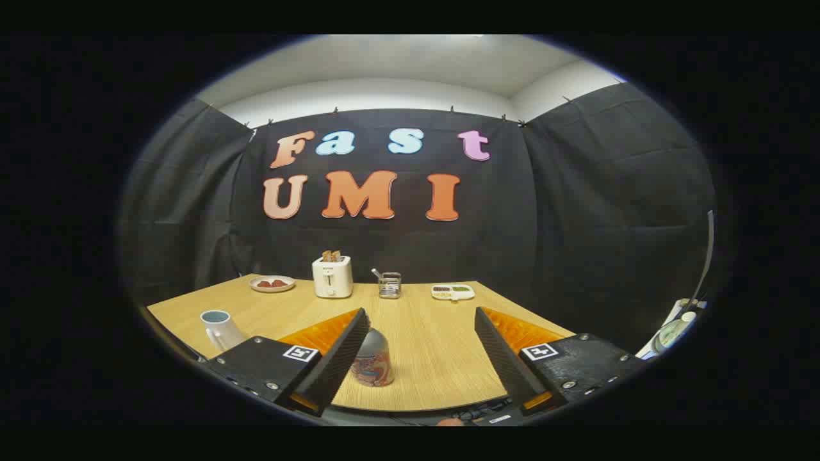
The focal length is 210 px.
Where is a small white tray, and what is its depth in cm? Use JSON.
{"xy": [453, 292], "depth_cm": 79.0}
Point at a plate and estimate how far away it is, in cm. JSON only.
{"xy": [272, 283], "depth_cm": 75.4}
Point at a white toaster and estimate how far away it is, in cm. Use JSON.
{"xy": [332, 276], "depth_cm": 72.2}
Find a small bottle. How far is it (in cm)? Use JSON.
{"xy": [373, 360], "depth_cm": 23.4}
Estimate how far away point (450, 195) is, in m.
1.012
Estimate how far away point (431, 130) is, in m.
1.014
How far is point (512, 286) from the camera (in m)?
1.005
